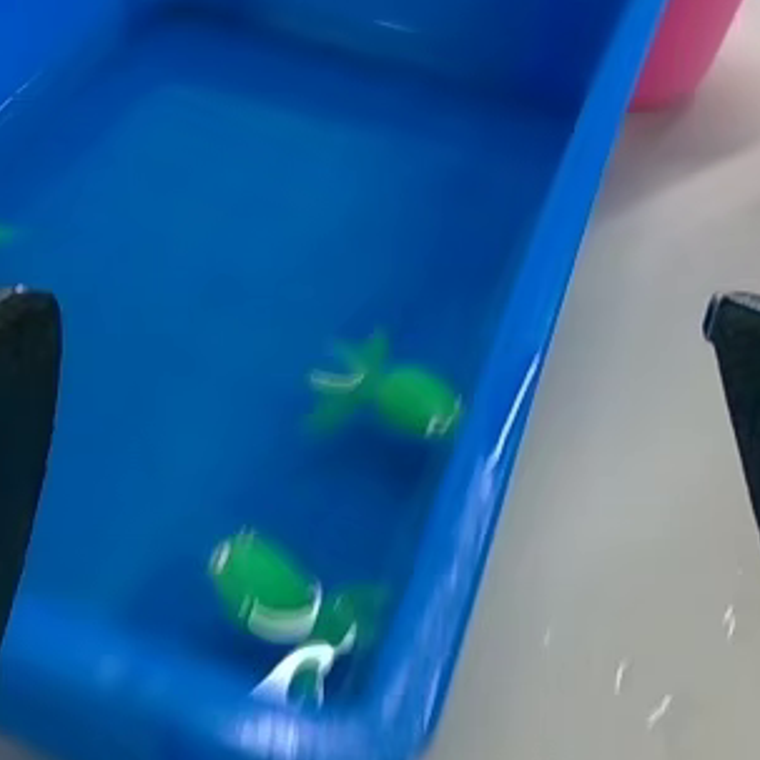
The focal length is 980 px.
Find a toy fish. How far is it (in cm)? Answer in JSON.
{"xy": [415, 400], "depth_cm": 22.9}
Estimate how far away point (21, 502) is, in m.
0.086
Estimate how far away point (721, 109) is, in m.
0.378
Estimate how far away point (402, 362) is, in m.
0.248
